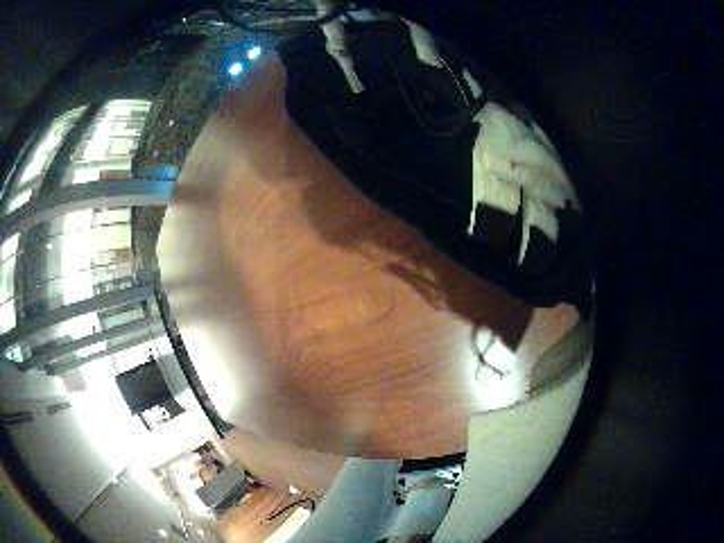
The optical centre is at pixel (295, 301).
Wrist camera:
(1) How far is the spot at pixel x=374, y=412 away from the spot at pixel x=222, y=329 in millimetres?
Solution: 247 millimetres
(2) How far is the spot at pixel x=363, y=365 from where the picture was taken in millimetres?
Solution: 140 millimetres
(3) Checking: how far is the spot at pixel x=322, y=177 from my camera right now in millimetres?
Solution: 122 millimetres
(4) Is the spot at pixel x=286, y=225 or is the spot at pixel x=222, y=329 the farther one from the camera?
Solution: the spot at pixel x=222, y=329
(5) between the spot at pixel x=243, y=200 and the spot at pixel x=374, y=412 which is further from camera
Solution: the spot at pixel x=243, y=200
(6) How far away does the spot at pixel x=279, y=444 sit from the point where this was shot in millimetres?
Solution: 1723 millimetres
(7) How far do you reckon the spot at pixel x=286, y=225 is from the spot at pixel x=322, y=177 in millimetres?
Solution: 54 millimetres
